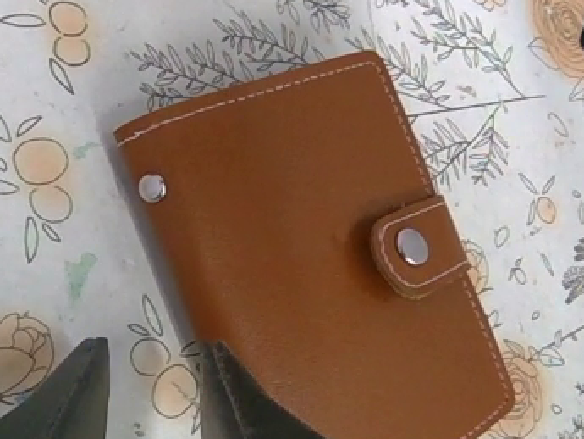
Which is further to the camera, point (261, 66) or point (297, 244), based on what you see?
point (261, 66)

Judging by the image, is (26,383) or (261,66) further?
(261,66)

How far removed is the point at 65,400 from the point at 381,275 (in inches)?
3.81

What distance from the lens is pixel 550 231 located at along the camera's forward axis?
0.259 m

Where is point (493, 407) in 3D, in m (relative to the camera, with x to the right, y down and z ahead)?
(0.051, 0.049, 0.198)

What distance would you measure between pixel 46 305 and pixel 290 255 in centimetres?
5.7

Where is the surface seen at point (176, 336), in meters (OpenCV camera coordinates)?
(-0.027, 0.028, 0.169)

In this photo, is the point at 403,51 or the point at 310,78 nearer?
the point at 310,78

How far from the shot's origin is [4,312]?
0.477ft

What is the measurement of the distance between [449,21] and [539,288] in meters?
0.091

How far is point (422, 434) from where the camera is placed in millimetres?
182

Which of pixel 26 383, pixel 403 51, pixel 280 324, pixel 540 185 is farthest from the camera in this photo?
pixel 540 185

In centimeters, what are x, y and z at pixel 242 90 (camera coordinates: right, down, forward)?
(-1.2, -2.9, 17.1)

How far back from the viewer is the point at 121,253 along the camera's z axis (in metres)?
0.164

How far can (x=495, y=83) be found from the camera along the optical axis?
25.8 centimetres

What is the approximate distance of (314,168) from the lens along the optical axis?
0.182m

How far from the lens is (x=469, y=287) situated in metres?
0.201

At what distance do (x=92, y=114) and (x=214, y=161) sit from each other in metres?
0.031

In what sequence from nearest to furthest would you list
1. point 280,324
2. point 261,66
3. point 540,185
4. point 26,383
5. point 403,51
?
point 26,383 < point 280,324 < point 261,66 < point 403,51 < point 540,185

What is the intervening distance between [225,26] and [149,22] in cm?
2.3

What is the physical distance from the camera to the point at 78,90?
16.7 centimetres

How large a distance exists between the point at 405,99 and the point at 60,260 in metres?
0.122

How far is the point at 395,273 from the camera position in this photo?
178mm
